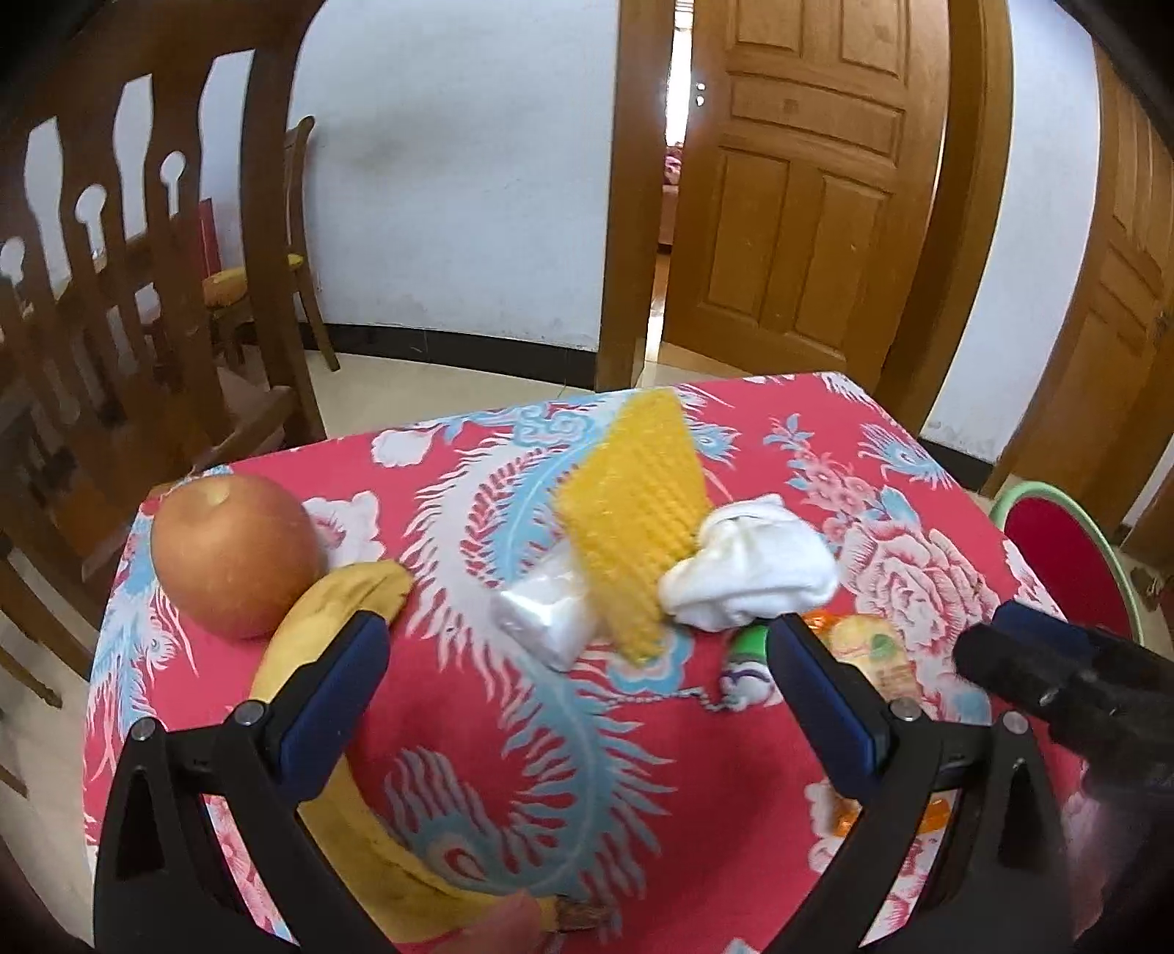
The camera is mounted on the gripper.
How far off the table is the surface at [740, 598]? approx. 3.8 cm
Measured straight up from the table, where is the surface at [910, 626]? approx. 0.0 cm
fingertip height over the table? approx. 4.4 cm
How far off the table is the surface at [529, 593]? approx. 2.6 cm
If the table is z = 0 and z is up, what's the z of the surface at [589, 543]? approx. 5.5 cm
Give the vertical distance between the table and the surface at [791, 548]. approx. 5.0 cm
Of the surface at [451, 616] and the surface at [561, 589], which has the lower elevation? the surface at [451, 616]
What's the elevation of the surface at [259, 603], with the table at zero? approx. 3.3 cm
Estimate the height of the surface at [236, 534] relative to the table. approx. 5.4 cm
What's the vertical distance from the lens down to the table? approx. 15.9 cm
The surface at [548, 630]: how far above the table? approx. 2.3 cm
